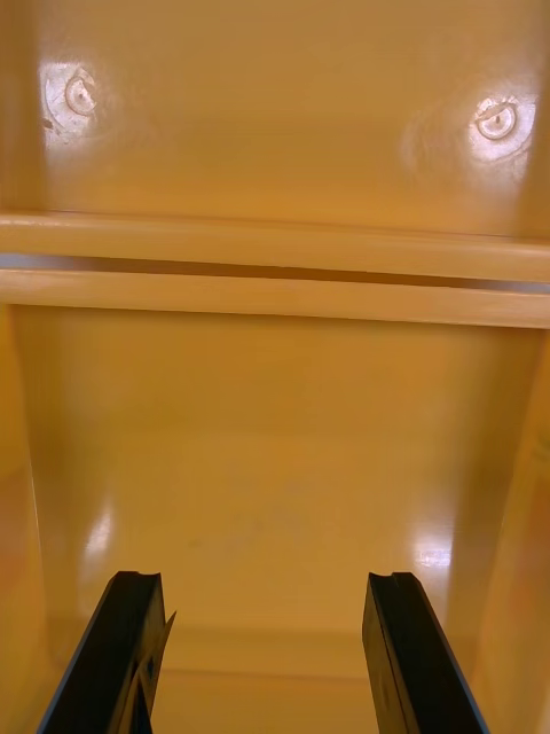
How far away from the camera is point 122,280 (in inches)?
7.24

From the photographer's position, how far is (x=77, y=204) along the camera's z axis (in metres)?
0.237

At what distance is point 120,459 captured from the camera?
27.7 centimetres

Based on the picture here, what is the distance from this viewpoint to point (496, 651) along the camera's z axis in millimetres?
295

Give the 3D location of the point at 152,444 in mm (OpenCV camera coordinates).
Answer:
(-68, 47, 274)

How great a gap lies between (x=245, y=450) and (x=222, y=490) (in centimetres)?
3.1

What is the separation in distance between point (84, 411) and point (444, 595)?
264 mm

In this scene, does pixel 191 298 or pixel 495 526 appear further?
pixel 495 526

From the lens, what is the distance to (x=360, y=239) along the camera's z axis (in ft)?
0.595

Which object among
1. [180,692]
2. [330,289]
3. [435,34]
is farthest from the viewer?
[180,692]

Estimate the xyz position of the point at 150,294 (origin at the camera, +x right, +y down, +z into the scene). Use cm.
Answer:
(-4.7, -3.0, 18.5)

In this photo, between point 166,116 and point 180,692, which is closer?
point 166,116

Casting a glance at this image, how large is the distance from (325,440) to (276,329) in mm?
74

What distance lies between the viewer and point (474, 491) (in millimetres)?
281

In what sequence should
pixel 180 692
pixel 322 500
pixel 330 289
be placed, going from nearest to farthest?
pixel 330 289, pixel 322 500, pixel 180 692

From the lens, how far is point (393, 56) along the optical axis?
0.218 metres

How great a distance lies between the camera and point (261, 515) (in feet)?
0.941

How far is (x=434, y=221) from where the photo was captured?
23.9cm

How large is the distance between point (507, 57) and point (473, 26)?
2.2 cm

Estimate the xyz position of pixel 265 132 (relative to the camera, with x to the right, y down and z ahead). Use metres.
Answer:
(0.000, -0.118, 0.227)

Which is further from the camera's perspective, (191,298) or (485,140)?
(485,140)

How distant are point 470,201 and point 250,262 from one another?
13.4 centimetres

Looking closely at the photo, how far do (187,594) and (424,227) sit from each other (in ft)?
0.895
